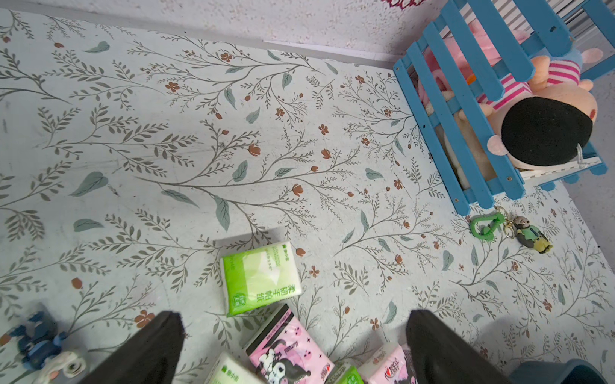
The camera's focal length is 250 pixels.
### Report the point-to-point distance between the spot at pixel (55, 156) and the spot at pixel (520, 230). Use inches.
26.8 inches

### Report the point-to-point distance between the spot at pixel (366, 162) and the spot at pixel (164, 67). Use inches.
12.3 inches

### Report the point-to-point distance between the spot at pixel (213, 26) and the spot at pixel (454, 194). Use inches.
18.8 inches

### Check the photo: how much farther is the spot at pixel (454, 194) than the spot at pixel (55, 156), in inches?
7.2 inches

